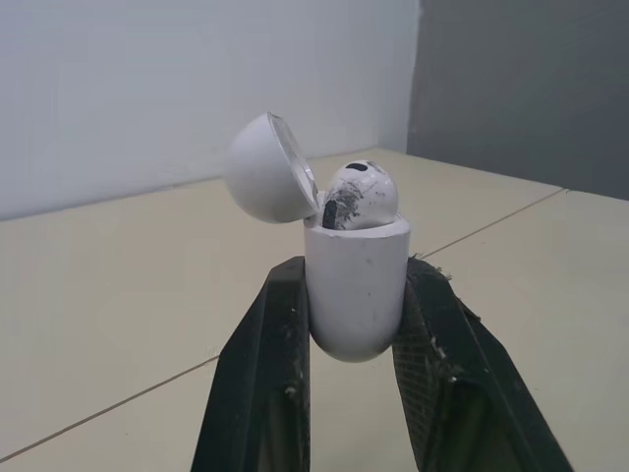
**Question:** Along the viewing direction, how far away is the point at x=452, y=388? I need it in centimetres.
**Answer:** 5.9

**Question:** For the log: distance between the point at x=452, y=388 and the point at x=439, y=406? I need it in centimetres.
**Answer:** 0.4

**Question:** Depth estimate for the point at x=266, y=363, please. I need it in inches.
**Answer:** 2.4

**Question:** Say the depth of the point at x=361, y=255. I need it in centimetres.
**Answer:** 6.9

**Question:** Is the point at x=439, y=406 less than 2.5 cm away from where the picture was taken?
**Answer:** no

